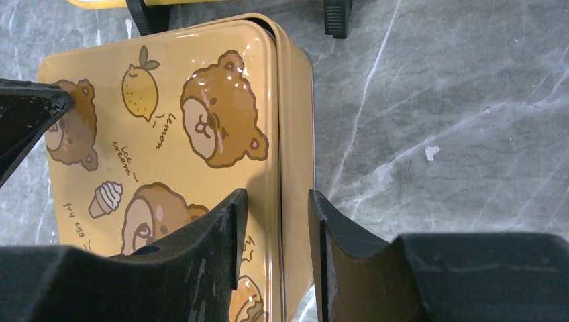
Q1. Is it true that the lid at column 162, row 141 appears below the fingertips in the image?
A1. no

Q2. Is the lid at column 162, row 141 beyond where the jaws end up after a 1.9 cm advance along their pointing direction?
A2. yes

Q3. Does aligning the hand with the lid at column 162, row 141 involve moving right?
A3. no

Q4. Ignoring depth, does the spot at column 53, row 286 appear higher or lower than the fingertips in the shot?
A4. lower

